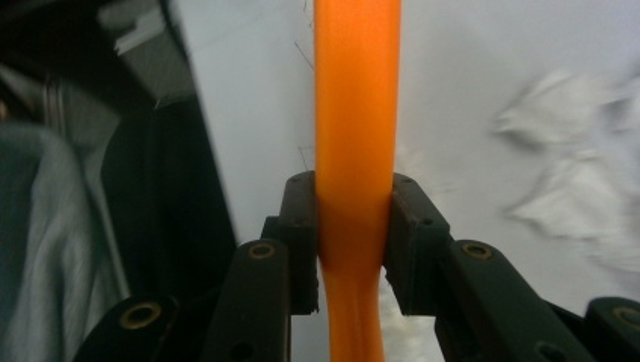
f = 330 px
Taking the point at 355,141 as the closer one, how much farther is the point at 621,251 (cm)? 7.0 cm
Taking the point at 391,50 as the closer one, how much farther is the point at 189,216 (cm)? 15.9 cm
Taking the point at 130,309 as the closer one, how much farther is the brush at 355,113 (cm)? 2.5 cm
